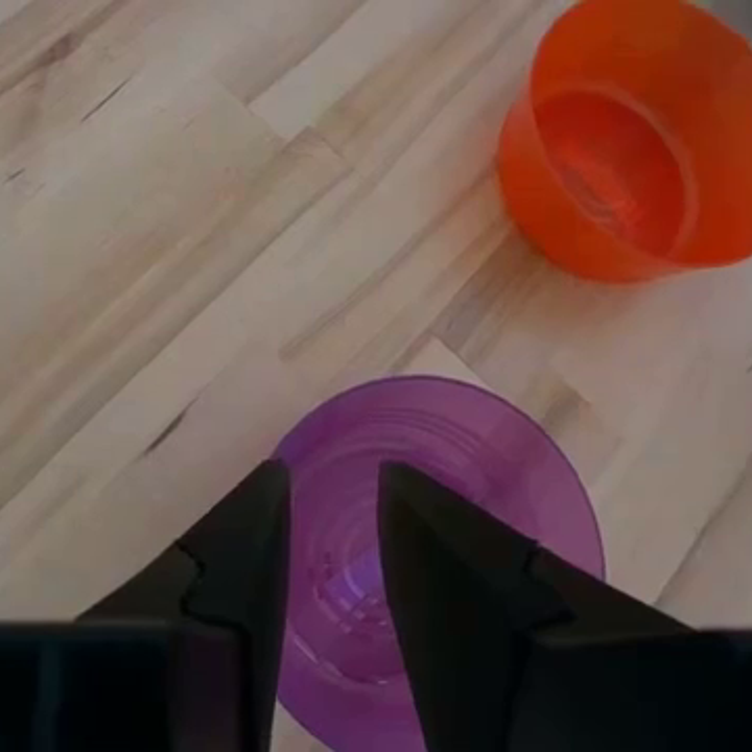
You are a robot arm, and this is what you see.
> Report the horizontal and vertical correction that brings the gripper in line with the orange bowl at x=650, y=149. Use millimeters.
156 mm right, then 51 mm up
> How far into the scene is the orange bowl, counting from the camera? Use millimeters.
approximately 305 mm
